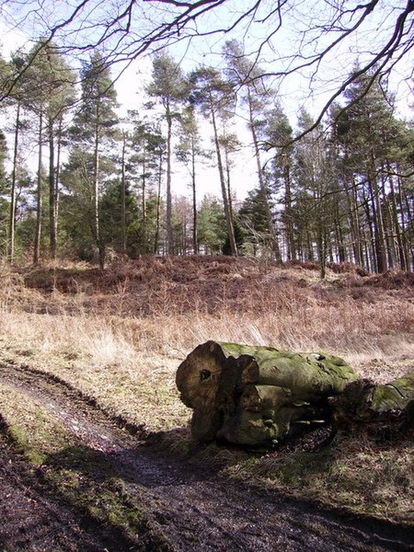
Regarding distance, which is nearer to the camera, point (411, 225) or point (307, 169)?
point (411, 225)

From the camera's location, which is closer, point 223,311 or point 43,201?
point 223,311

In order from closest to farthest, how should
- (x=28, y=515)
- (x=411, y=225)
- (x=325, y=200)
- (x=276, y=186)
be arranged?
(x=28, y=515), (x=411, y=225), (x=325, y=200), (x=276, y=186)

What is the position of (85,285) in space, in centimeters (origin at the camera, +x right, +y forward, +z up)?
(-533, 1702, -42)

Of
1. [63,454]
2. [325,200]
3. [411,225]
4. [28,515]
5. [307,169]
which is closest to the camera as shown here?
[28,515]

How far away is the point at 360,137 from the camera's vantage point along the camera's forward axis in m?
10.7

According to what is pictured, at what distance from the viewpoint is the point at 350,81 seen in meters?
3.38

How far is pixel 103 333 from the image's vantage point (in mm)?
7766

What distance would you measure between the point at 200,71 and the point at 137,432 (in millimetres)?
3936

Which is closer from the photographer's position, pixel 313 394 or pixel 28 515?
pixel 28 515

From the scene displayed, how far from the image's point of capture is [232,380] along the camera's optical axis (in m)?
3.03

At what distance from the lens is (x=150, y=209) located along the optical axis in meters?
37.0

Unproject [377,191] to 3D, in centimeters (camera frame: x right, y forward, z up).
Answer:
(199, 454, 98)

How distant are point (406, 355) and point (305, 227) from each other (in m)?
2.72

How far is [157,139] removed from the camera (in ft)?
96.5

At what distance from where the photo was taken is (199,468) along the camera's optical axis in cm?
294

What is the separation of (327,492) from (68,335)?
6615 millimetres

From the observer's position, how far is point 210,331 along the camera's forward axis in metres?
7.86

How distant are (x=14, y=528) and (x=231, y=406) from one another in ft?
5.20

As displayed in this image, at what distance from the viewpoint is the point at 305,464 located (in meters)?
2.70

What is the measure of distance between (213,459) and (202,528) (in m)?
0.87

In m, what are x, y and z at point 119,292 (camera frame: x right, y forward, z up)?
(-3.32, 14.70, -0.61)

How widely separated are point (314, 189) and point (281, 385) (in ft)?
47.6
